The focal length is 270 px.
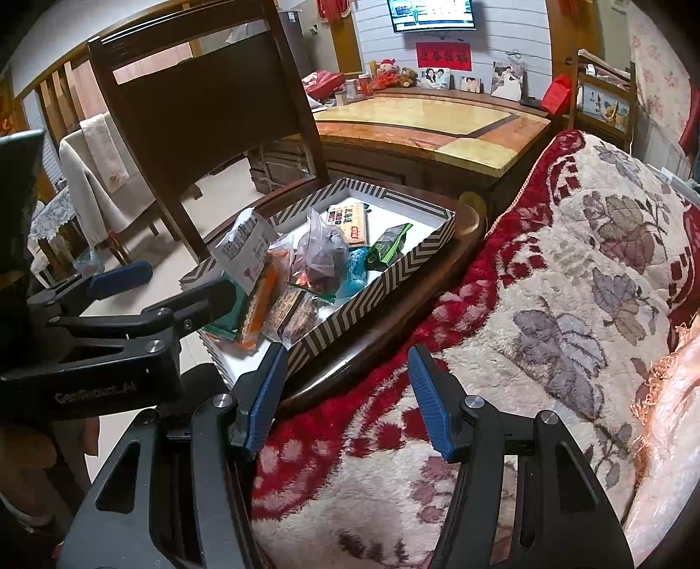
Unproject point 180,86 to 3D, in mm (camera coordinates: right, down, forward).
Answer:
(-291, -349, 303)

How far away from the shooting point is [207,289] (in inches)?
4.57

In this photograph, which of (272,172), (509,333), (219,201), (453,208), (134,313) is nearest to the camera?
(509,333)

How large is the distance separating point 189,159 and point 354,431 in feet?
1.580

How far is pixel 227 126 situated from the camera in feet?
1.306

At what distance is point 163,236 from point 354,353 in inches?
70.37

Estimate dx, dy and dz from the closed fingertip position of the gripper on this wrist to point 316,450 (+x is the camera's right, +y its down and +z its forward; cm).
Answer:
(-2.7, 10.6, 7.4)

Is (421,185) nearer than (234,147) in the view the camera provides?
No

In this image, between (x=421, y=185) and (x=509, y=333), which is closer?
(x=509, y=333)

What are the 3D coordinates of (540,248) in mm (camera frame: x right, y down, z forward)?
(276, -54, 312)

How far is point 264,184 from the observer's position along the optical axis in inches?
57.54

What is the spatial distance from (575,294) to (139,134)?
0.685 meters

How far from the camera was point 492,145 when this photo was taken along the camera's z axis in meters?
0.544

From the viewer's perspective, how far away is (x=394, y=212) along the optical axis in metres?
0.403

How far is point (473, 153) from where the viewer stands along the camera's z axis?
51.6 centimetres

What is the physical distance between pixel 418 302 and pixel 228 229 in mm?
394

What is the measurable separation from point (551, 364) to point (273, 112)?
0.588 m

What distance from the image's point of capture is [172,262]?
1.219 meters

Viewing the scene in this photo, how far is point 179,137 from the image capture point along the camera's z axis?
0.345 meters

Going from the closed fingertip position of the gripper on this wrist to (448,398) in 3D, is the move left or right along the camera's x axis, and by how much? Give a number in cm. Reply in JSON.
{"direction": "right", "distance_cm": 3.2}

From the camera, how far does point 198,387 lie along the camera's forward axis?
238 mm

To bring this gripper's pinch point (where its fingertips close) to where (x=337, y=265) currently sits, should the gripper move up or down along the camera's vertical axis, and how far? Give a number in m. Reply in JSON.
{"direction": "up", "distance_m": 0.058}

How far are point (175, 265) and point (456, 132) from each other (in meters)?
1.369

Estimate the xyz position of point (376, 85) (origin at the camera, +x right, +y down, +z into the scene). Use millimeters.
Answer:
(248, -1700, 1809)

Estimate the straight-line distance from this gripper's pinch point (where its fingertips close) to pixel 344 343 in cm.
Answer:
13.4

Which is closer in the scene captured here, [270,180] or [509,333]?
[509,333]

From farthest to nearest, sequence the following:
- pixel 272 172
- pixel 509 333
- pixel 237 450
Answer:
1. pixel 272 172
2. pixel 509 333
3. pixel 237 450
